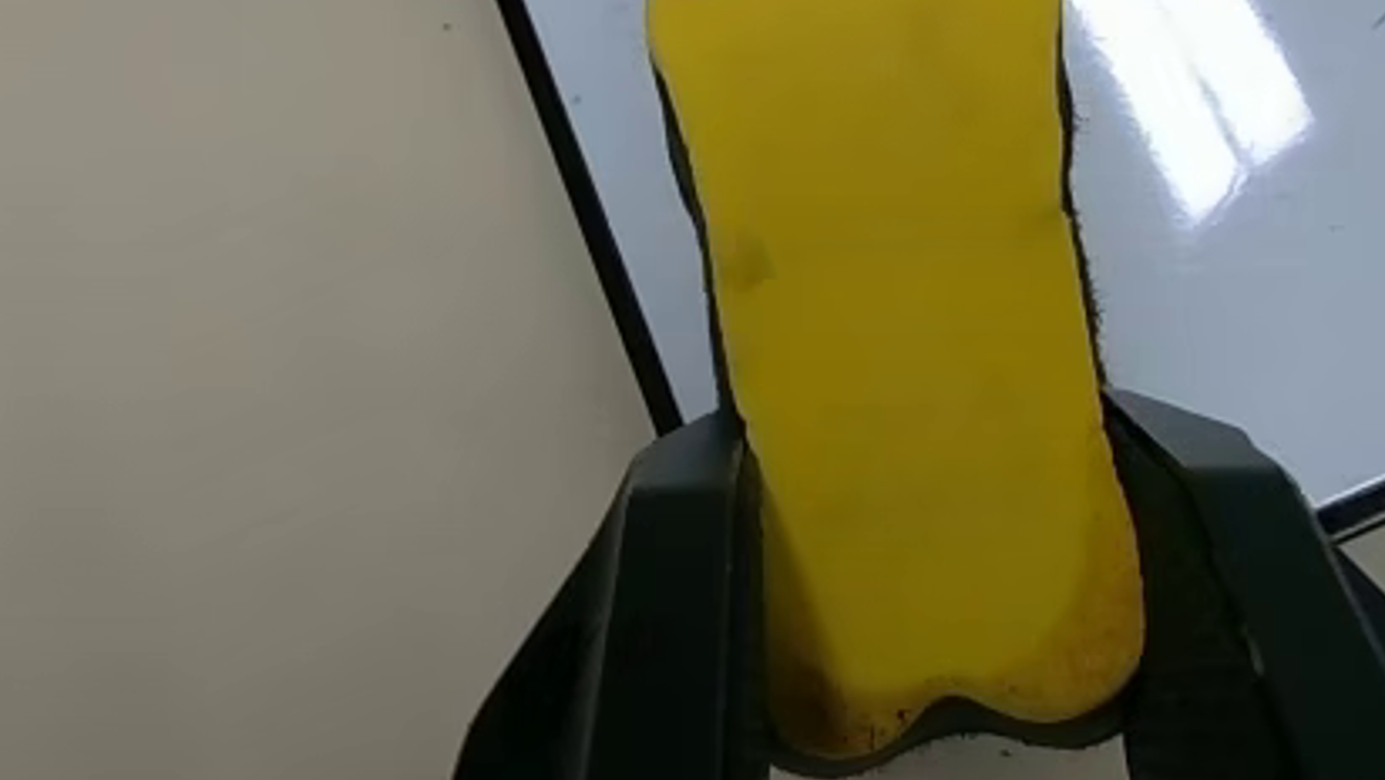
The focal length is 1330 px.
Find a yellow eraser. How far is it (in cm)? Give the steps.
Position in the image: (865, 99)
Opposite edges: (729, 364), (1086, 299)
Apparent span = √((1086 - 729)² + (364 - 299)²) = 363 px
Real span ≈ 2.5 cm
Distance from the camera = focal length × real span / apparent span = 1330 × 2.5 / 363 = 9.2 cm
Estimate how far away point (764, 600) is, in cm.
8.6
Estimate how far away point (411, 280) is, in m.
0.213
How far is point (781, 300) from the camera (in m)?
0.094
